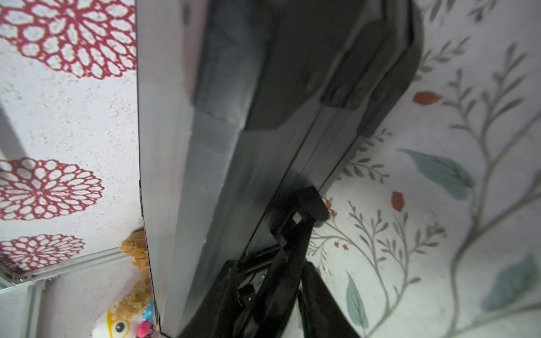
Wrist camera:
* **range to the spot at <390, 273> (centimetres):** 10.9
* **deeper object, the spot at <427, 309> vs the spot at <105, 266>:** spot at <105, 266>
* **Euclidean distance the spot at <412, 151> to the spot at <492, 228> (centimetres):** 4.0
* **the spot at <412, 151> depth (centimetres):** 9.7
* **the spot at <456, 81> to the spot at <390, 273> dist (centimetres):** 9.7
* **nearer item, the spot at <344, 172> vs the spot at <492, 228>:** spot at <492, 228>
